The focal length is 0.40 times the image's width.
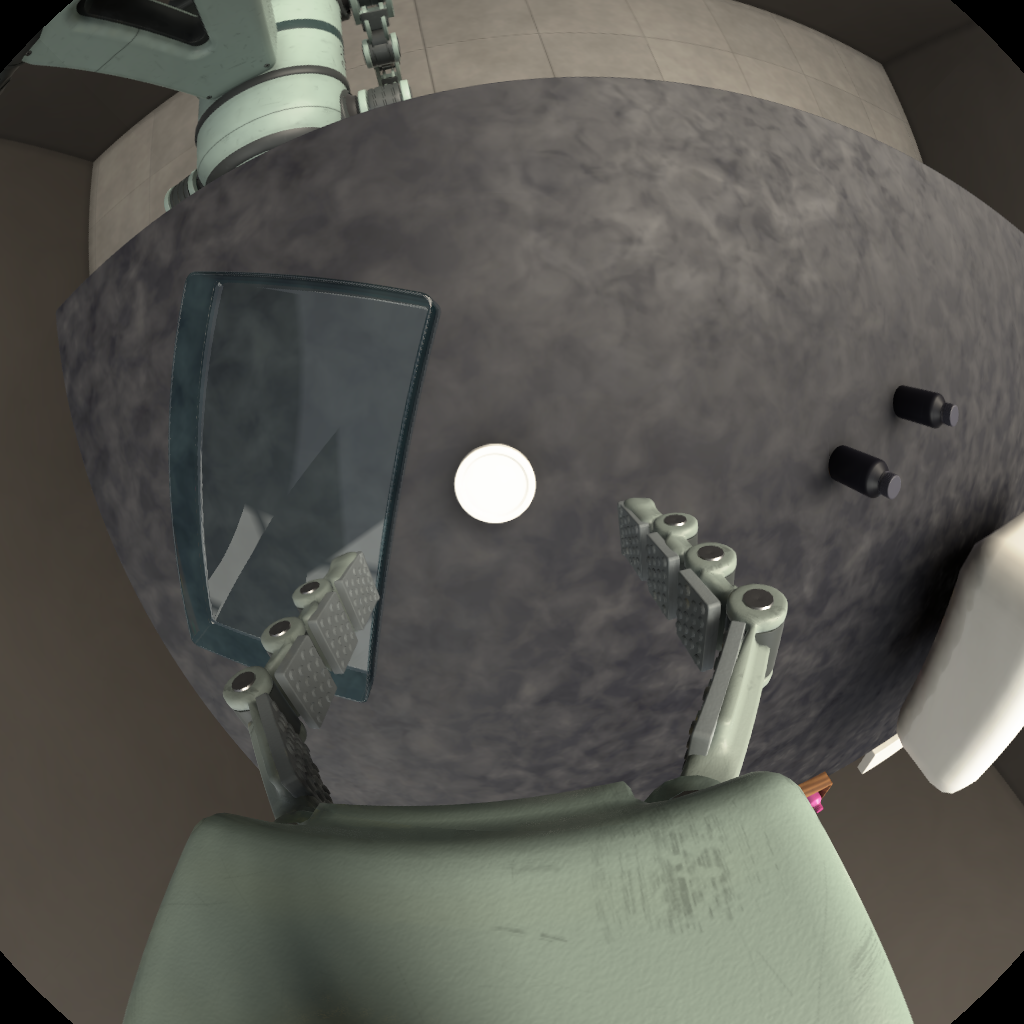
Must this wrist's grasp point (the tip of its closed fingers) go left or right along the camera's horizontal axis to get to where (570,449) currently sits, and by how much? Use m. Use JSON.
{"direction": "right", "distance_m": 0.055}

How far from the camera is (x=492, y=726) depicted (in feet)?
1.463

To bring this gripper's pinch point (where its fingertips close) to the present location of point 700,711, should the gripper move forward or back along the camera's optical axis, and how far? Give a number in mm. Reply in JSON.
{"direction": "back", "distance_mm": 90}

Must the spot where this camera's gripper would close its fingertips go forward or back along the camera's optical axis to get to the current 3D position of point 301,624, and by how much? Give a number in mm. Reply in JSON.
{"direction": "back", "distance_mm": 41}

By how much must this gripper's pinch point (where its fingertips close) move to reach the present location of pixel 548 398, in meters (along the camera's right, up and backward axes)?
(0.036, 0.108, -0.163)

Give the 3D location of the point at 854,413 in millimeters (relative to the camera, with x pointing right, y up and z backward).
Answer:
(367, 106, -318)

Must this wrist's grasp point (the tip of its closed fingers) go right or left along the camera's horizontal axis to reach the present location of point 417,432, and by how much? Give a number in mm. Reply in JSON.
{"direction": "left", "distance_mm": 69}

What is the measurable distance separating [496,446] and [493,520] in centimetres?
5.7

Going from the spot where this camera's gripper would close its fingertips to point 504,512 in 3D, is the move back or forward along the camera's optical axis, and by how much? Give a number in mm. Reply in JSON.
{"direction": "forward", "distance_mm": 161}

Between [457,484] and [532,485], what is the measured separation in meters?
0.056

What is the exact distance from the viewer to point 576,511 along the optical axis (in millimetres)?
347

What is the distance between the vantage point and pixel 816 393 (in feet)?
1.020

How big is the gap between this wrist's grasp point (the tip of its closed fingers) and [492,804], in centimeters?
10.8

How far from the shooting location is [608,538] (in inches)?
14.09

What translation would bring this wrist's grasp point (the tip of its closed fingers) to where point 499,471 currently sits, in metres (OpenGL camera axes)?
(-0.002, 0.048, -0.149)

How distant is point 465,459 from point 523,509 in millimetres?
58

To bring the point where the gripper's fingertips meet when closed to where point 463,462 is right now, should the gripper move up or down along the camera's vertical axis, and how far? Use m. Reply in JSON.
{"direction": "up", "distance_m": 0.054}

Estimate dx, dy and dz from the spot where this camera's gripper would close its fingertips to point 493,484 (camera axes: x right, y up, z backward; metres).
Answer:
(-0.006, 0.039, -0.153)

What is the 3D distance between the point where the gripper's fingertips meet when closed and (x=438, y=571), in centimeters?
22.7

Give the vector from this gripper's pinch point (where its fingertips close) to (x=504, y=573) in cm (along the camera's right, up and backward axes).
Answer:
(0.1, -3.8, -21.9)
